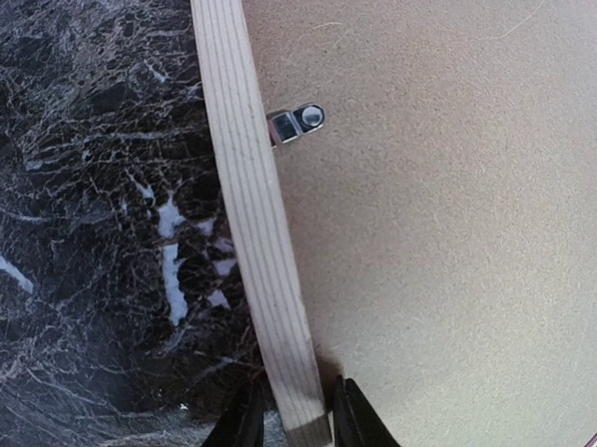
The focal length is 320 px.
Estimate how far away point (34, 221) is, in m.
0.083
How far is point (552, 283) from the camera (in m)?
0.116
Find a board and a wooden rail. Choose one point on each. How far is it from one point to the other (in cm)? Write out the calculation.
Board: at (438, 233), depth ≈ 10.3 cm
Wooden rail: at (252, 233), depth ≈ 9.1 cm
Offset in the image plane ≈ 6.3 cm
Depth offset = 10.3 - 9.1 = 1.2 cm
Distance = sqrt(offset in the image plane^2 + depth offset^2) = sqrt(6.3^2 + 1.2^2) = 6.4 cm
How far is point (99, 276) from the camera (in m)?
0.089
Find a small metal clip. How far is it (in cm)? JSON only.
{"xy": [297, 122], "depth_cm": 9.4}
